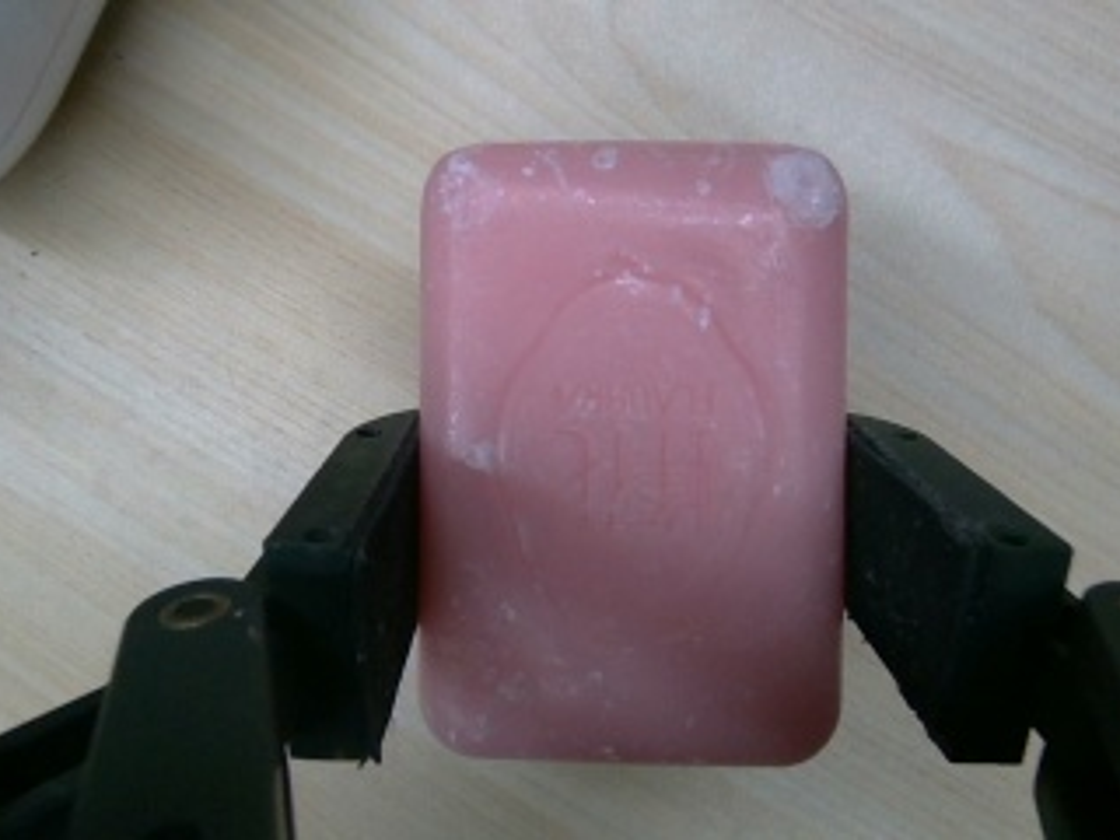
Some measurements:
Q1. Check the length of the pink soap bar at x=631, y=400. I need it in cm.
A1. around 7.1 cm

